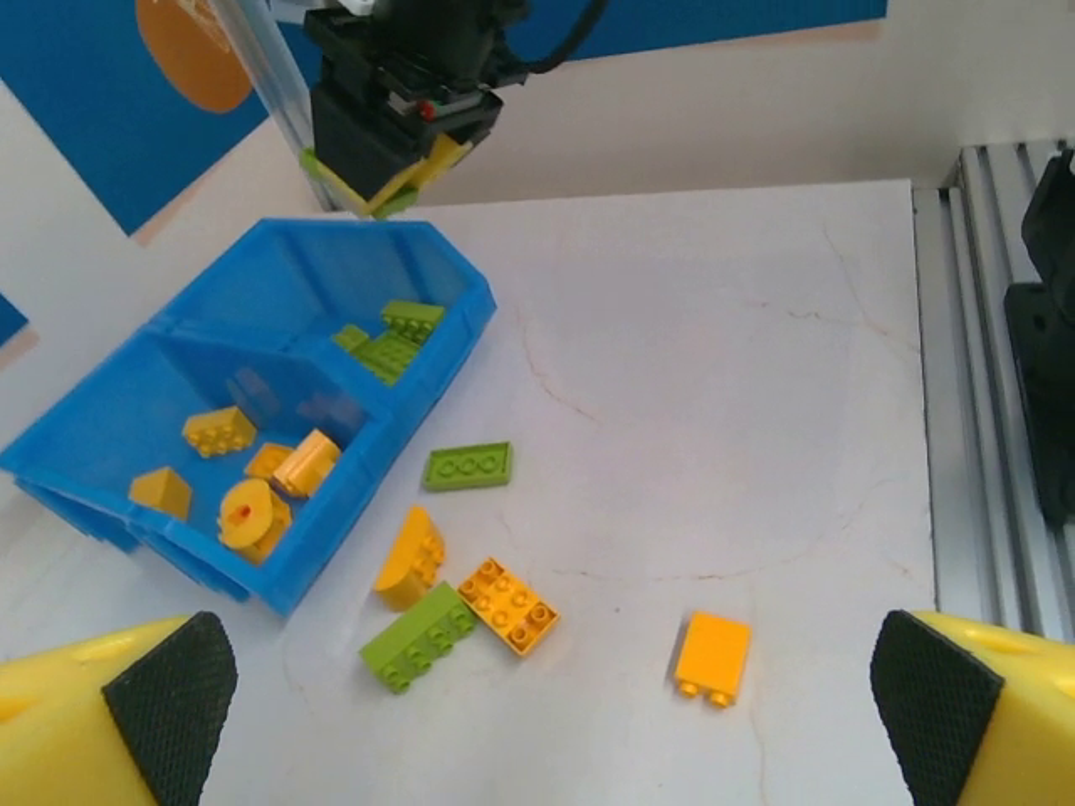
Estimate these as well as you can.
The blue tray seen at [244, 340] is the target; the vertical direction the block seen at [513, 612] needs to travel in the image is up.
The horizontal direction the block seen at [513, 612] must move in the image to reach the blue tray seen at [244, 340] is left.
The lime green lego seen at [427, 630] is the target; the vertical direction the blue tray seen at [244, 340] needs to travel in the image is down.
